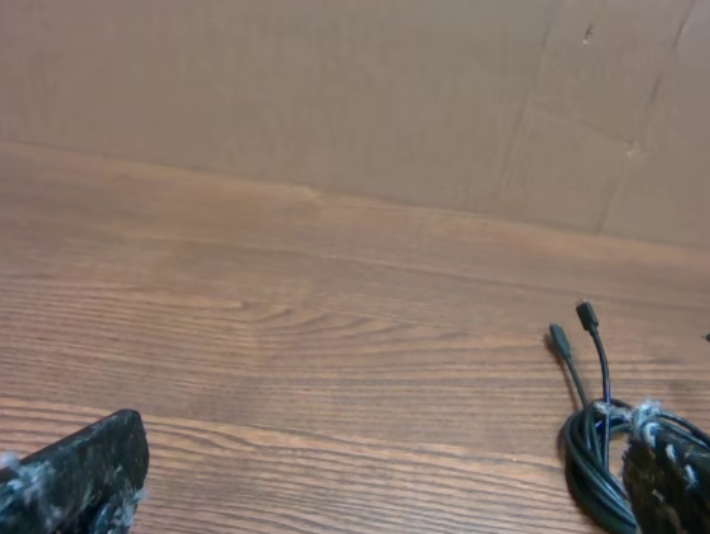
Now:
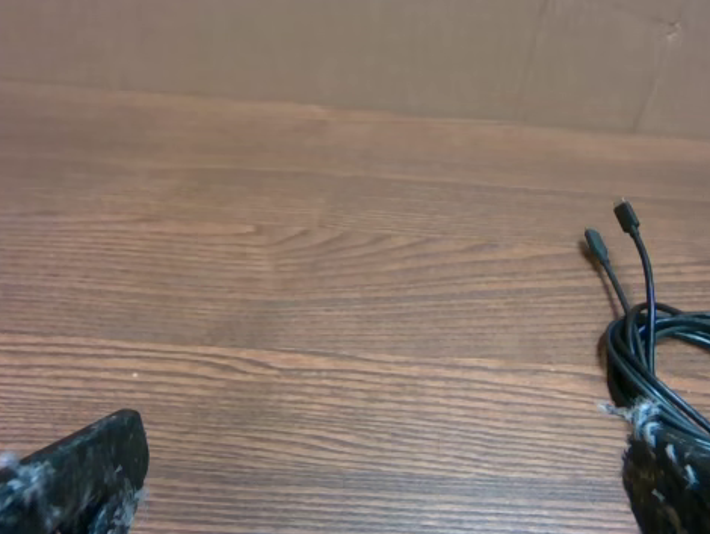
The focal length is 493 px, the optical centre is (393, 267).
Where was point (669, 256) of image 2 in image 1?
[626, 353]
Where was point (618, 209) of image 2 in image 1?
[580, 308]
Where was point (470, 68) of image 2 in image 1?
[451, 166]
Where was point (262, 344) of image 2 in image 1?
[241, 420]
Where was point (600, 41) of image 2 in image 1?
[568, 152]
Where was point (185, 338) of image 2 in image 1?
[167, 409]
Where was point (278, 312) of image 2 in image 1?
[259, 389]
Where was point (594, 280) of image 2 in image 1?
[556, 373]
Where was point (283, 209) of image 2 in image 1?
[269, 287]
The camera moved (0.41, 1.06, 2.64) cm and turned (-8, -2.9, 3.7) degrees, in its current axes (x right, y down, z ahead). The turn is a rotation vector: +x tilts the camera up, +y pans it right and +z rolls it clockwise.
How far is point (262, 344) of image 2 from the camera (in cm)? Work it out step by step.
Same point in image 1: (241, 420)
Lens distortion: small
Corrected for the turn = (241, 420) rotated by (8, 2.9, -3.7) degrees = (280, 354)
Disparity in x = 280 - 262 = 18 px
Pixels from centre = 280 - 393 = -113 px
Depth = (focal length * move right - pixels from centre * move ahead) / disparity = (493 * 0.41 - (-113) * 2.64) / 18 = (202.13 - (-298.32)) / 18 = 500.45 / 18 = 27.8 cm
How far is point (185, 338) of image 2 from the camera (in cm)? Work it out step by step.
Same point in image 1: (167, 409)
Lens distortion: small
Corrected for the turn = (167, 409) rotated by (8, 2.9, -3.7) degrees = (210, 347)
Disparity in x = 210 - 185 = 25 px
Pixels from centre = 210 - 393 = -183 px
Depth = (focal length * move right - pixels from centre * move ahead) / disparity = (493 * 0.41 - (-183) * 2.64) / 25 = (202.13 - (-483.12)) / 25 = 685.25 / 25 = 27.4 cm
